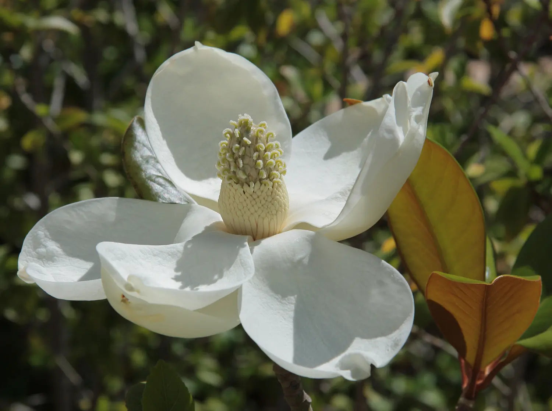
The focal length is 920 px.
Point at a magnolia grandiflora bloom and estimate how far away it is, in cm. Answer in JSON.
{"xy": [250, 222], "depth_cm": 45.6}
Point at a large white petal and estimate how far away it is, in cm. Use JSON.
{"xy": [92, 226], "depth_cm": 45.0}
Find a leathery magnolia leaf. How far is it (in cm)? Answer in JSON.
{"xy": [438, 219], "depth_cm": 45.4}
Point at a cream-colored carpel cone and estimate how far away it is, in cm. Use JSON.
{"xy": [251, 180], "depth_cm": 45.5}
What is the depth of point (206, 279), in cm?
41.6
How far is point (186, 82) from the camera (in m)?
0.488
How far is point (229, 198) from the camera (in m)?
0.455
